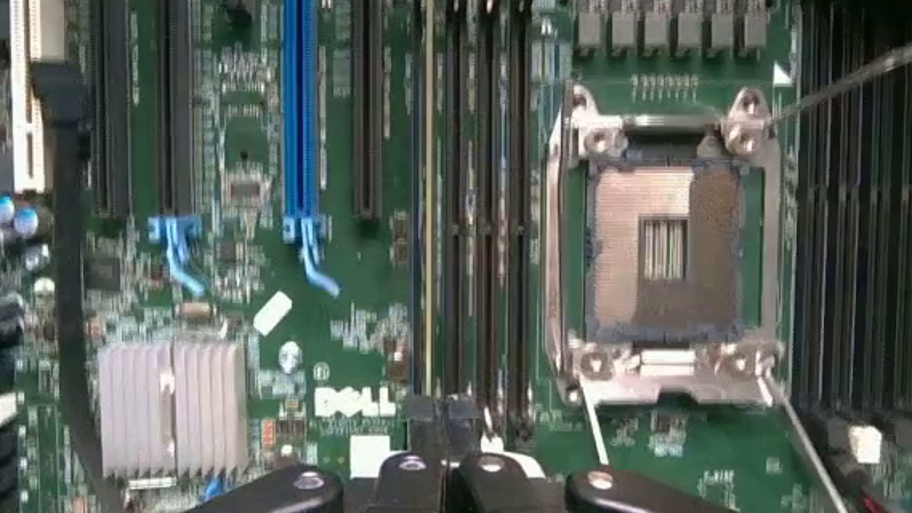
Jaw opening for the heatsink seen at (173, 396)? A rough figure will do.
=> About 5cm.
